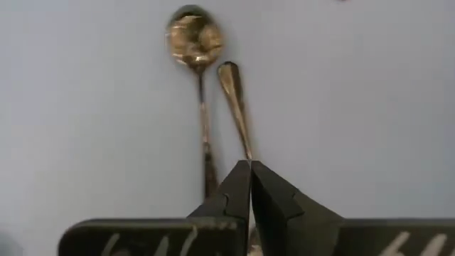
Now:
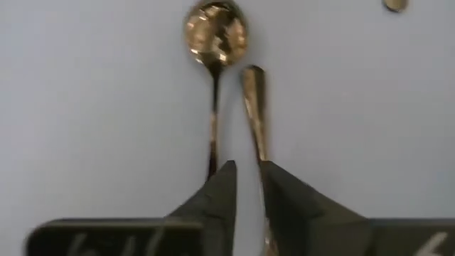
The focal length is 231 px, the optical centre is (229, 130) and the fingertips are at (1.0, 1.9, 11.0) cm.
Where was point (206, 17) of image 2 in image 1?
[181, 26]
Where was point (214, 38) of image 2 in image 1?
[190, 43]
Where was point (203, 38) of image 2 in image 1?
[181, 43]
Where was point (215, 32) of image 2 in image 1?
[190, 38]
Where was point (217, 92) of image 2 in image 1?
[202, 90]
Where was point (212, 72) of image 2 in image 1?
[196, 72]
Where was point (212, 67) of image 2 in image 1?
[195, 68]
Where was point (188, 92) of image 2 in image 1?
[177, 93]
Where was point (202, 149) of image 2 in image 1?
[195, 149]
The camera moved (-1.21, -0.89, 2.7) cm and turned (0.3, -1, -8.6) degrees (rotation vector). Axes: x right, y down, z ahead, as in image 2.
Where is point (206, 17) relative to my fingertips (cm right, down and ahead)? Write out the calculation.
In image 1: (181, 26)
Lens distortion: small
Without the rotation = (181, 26) rotated by (-0.3, 1, 8.6) degrees = (201, 22)
Shift in x = 201 − 206 = -5 px, too small to triangulate
Estimated depth ≈ 13.2 cm
Right of the camera = (x − centre x) × depth / focal length = (206 − 229) × 13.2 / 231 = -1.3 cm
Down from the camera = (y − centre y) × depth / focal length = (17 − 130) × 13.2 / 231 = -6.5 cm
From the fingertips = (right, down, depth) − fingertips = (-1.3, -6.5, 13.2) − (1.0, 1.9, 11.0) = (-2.3, -8.4, 2.2) cm
Between the fingers? no
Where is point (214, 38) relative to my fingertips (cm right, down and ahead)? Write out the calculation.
In image 1: (190, 43)
Lens distortion: small
Without the rotation = (190, 43) rotated by (-0.3, 1, 8.6) degrees = (207, 40)
Shift in x = 207 − 214 = -7 px, too small to triangulate
Estimated depth ≈ 13.2 cm
Right of the camera = (x − centre x) × depth / focal length = (214 − 229) × 13.2 / 231 = -0.9 cm
Down from the camera = (y − centre y) × depth / focal length = (38 − 130) × 13.2 / 231 = -5.3 cm
From the fingertips = (right, down, depth) − fingertips = (-0.9, -5.3, 13.2) − (1.0, 1.9, 11.0) = (-1.9, -7.2, 2.2) cm
Between the fingers? no
